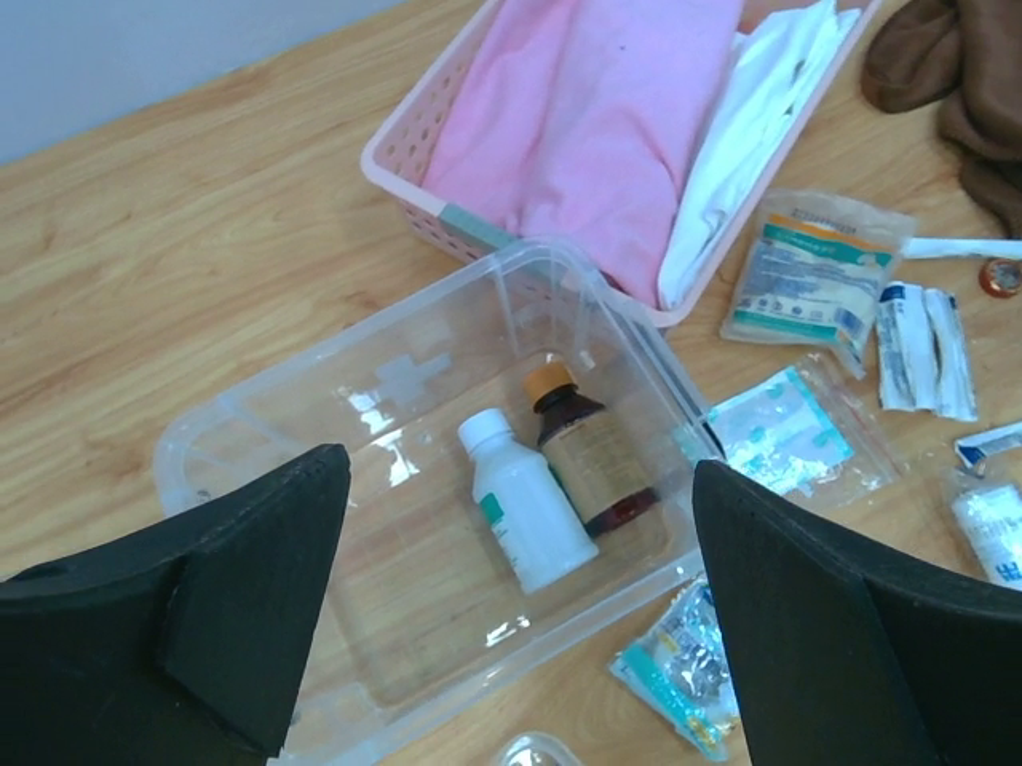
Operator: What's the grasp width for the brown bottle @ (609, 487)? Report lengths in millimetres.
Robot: 43 mm.
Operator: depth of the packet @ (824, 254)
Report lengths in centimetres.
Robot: 39.7 cm.
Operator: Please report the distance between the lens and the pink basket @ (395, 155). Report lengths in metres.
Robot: 0.380 m.
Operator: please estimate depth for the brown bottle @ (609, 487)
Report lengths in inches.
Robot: 13.0 in.
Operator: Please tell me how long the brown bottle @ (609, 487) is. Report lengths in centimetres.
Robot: 10.0 cm.
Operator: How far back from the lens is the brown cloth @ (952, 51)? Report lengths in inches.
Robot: 17.1 in.
